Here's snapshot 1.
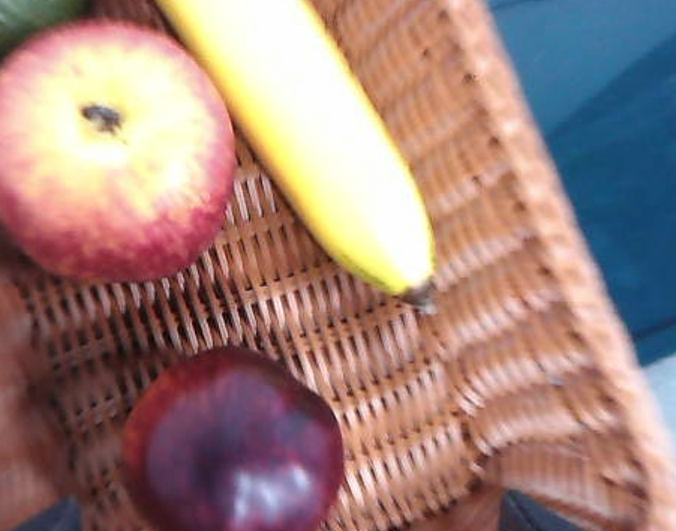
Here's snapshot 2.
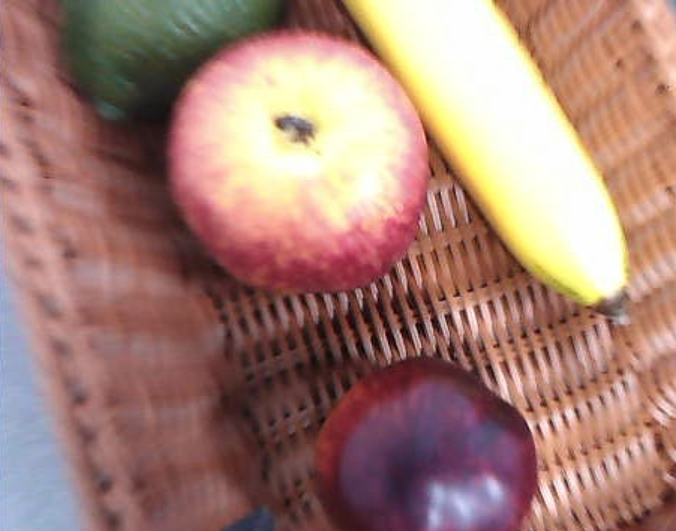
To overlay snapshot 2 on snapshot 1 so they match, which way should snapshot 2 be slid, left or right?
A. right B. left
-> B
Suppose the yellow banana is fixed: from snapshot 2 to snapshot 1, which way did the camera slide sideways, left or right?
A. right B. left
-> A
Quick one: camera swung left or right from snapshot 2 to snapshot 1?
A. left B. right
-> B
